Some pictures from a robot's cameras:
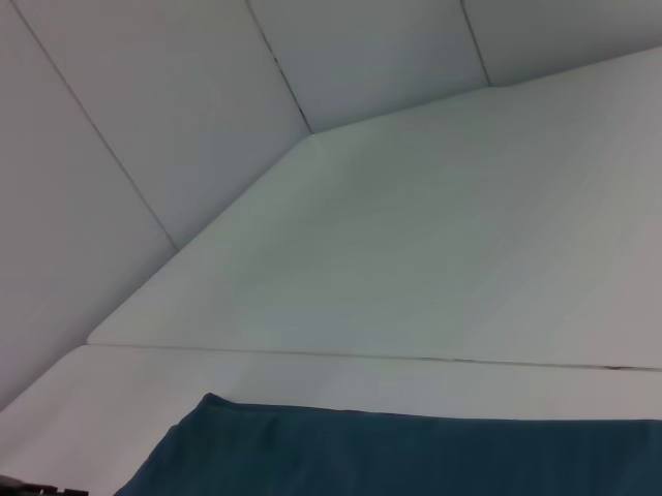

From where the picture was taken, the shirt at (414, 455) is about 41 cm away.
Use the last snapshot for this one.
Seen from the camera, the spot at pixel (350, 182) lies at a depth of 92 cm.
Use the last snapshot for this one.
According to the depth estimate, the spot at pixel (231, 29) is 112 cm from the camera.
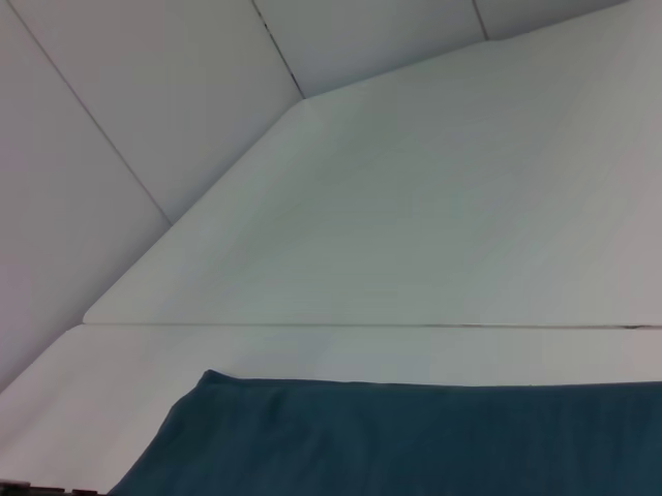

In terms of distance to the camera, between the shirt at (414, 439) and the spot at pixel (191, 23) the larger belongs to the spot at pixel (191, 23).
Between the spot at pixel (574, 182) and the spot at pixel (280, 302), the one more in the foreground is the spot at pixel (574, 182).
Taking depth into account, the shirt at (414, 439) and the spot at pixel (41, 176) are 68 cm apart.
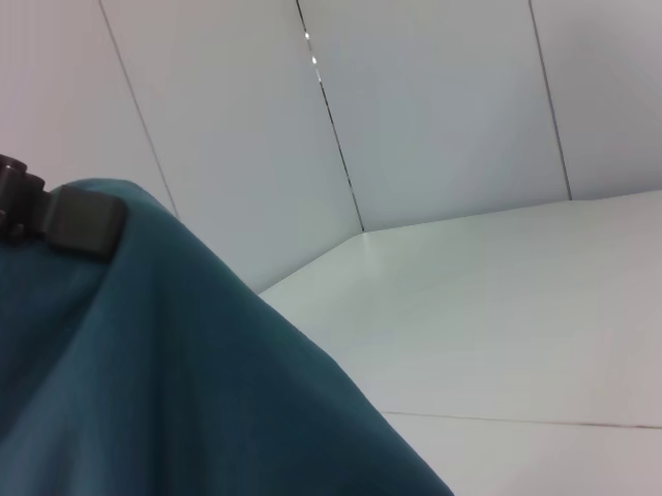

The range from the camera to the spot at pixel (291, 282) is 99 cm.
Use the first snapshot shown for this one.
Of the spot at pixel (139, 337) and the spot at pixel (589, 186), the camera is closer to the spot at pixel (589, 186).
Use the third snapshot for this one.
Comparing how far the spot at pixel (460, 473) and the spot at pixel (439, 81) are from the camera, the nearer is the spot at pixel (460, 473).
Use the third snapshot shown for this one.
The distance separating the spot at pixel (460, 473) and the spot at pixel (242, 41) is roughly 83 cm.
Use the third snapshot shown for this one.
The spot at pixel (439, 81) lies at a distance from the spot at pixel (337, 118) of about 22 cm.
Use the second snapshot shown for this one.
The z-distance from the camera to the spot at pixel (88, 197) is 90 cm.
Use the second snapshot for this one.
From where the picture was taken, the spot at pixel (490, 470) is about 35 cm away.
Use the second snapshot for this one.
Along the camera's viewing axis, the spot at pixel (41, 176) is 85 cm out.
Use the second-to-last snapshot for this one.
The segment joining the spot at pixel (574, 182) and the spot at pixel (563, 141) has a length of 8 cm.
